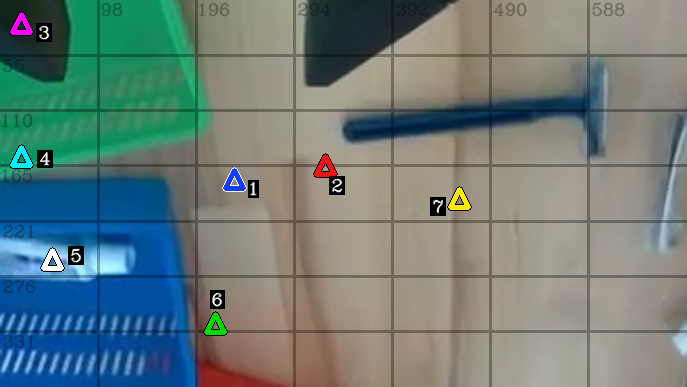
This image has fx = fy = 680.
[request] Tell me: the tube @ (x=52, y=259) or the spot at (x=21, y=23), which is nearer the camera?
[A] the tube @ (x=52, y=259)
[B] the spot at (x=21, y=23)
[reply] B
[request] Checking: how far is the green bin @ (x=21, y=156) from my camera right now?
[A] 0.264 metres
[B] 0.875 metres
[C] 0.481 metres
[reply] A
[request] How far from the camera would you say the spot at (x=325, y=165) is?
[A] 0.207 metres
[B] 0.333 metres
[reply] B
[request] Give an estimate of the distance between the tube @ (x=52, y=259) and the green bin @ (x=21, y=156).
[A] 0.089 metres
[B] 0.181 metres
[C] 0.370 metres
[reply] A
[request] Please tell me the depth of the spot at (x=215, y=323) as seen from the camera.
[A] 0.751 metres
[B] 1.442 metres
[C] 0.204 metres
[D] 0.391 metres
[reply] D
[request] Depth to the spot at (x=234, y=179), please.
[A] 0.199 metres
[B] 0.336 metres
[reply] B
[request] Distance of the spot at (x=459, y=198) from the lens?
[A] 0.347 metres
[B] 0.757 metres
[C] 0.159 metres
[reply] A
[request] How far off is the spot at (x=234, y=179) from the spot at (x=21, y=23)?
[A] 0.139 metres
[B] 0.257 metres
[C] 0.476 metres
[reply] B
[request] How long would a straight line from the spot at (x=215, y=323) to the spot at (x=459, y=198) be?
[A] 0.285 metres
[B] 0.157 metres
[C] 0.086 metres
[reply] B
